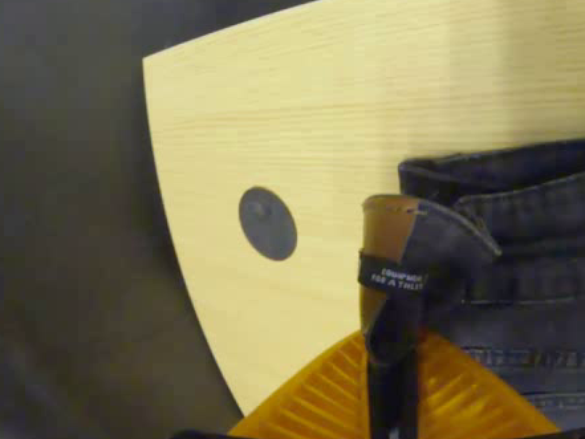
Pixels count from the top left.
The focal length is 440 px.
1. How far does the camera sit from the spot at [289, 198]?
0.271 metres
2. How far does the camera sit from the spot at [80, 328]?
0.396 metres
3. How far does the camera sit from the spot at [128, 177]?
0.411 metres
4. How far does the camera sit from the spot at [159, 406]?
0.478 metres
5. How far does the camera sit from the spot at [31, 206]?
0.345 metres
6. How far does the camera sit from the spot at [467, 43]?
0.168 metres
